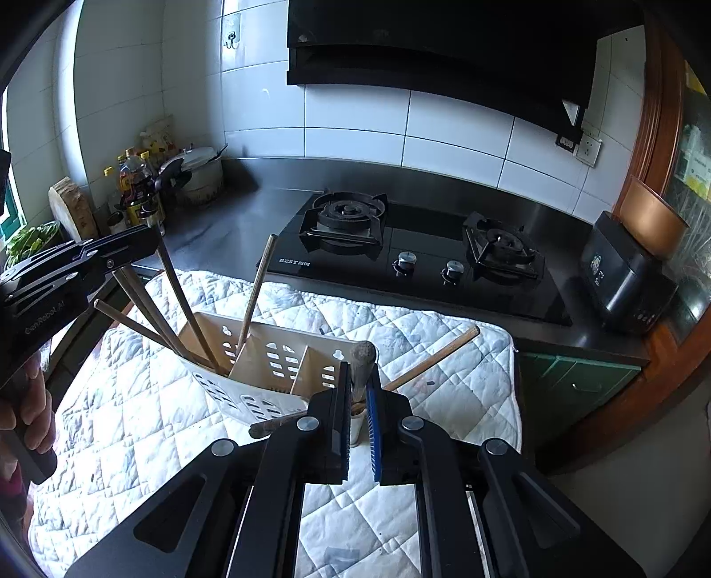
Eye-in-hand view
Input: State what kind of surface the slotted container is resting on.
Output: It is resting on a white quilted cloth.
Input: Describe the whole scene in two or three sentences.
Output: A kitchen is seen from behind a black gripper, with a second gripper held by a hand at the left. A pale slotted basket holding several long wooden-handled items sits in front of a dark counter with a black gas hob. White tiles cover the wall, and bottles and a lidded pot stand in the back left corner.
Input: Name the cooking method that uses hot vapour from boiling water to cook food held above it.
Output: Steaming
Input: Which object, the point at 268,380 or the point at 326,103, has more distance to the camera?
Output: The point at 326,103
Input: Report the depth value at the black two-burner gas hob at pixel 422,249.
Output: About 668 mm
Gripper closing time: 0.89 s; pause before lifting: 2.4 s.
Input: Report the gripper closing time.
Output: The gripper closing time is 0.89 s.
Input: The white slotted utensil holder at pixel 276,351 is less than 200 mm from camera, true?
Output: No
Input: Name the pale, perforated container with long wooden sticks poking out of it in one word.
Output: Basket
